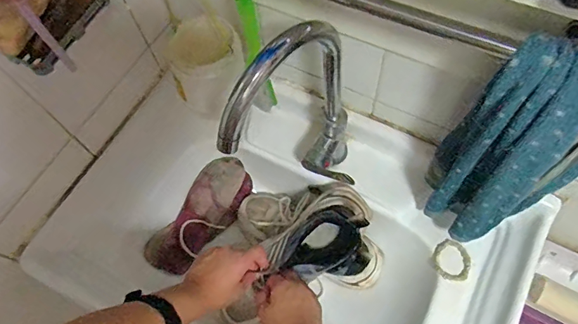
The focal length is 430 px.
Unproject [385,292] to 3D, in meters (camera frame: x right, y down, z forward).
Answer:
(0.159, 0.216, 0.708)

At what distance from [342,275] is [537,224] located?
0.303 meters

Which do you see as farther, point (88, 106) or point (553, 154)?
point (88, 106)

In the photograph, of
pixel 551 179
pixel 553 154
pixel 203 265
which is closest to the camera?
pixel 553 154

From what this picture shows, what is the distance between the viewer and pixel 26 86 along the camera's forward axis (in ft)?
1.871

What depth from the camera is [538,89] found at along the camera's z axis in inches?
14.62

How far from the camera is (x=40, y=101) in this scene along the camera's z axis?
1.962 ft

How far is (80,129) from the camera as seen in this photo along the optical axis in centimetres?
66.3

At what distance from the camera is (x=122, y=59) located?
67.8cm

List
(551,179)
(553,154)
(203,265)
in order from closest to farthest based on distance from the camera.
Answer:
(553,154), (551,179), (203,265)

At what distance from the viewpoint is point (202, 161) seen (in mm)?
761

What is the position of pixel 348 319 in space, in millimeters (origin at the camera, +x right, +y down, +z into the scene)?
(101, 268, 725)

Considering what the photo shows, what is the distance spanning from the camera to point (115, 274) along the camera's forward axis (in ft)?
2.298

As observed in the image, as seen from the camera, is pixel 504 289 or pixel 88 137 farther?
pixel 88 137

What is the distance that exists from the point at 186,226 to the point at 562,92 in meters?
0.597

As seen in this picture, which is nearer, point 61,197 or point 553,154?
point 553,154

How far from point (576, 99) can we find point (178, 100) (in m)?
0.571

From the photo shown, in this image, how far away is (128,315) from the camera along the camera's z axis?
42.8cm

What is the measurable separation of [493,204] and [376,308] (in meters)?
0.285

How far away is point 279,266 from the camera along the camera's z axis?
609 mm

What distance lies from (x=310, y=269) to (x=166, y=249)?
0.883 ft

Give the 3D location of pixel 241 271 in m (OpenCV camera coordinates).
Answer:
(-0.065, 0.147, 0.576)

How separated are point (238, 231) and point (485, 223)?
0.422 m
